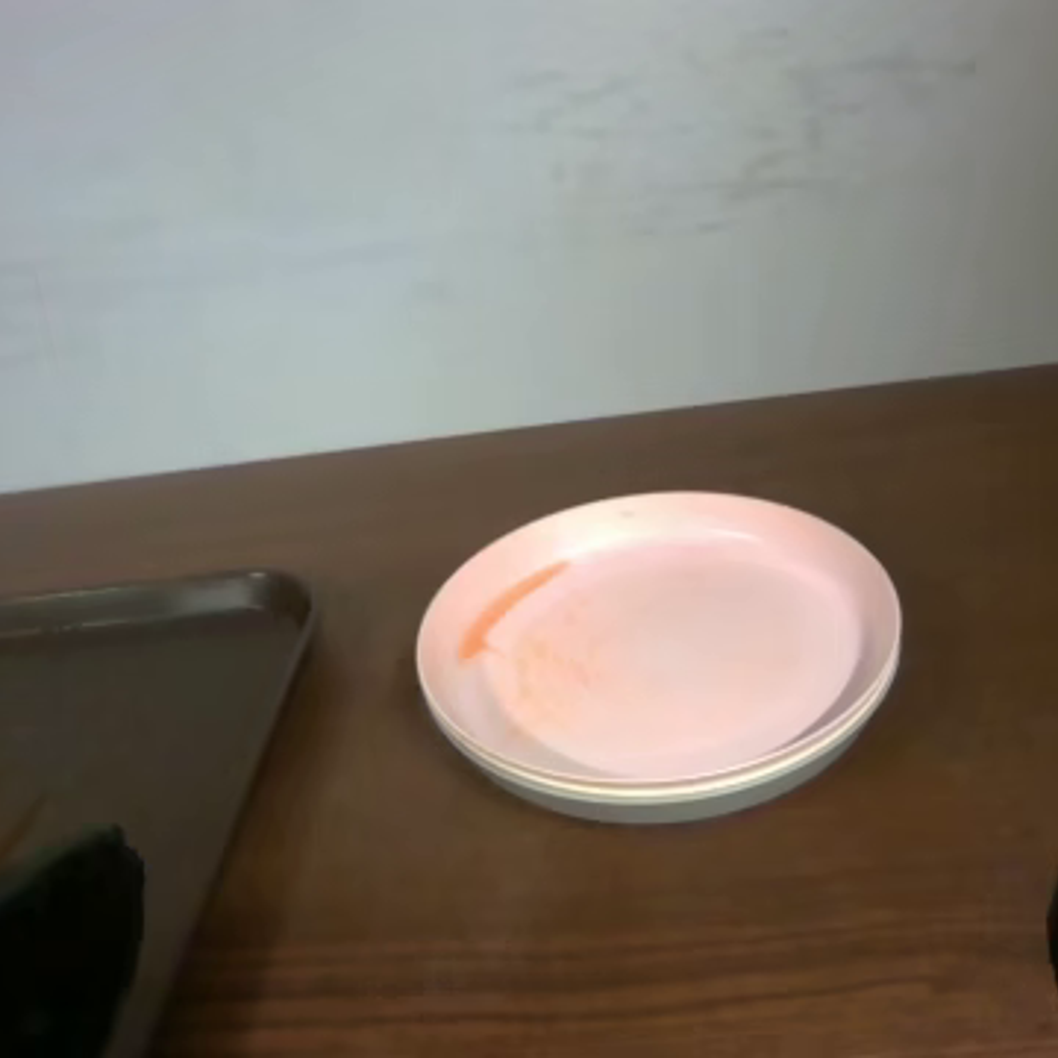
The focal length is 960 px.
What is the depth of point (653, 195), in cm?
55.9
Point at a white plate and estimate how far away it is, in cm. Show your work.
Position in the image: (662, 636)
Edge pixels: (417, 662), (897, 618)
Size in pixels = √((897 − 417)² + (662 − 618)²) = 482 px
Physical size ≈ 18.7 cm
Distance from the camera = focal length × physical size / size in pixels = 960 × 18.7 / 482 = 37.2 cm
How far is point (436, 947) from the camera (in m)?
0.286
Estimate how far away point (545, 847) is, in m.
0.315
